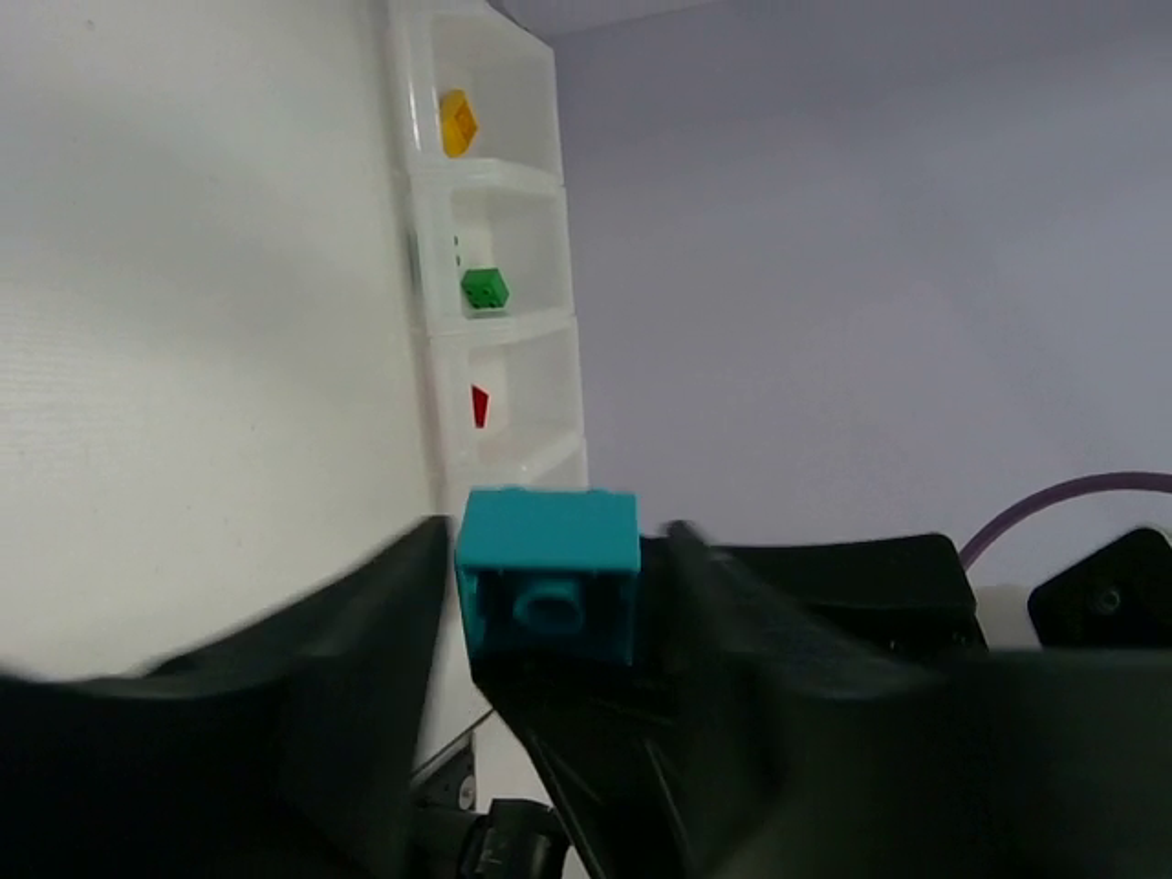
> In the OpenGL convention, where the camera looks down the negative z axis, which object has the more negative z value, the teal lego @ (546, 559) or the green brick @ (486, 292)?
the green brick
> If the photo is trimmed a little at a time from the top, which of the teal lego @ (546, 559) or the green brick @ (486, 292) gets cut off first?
the green brick
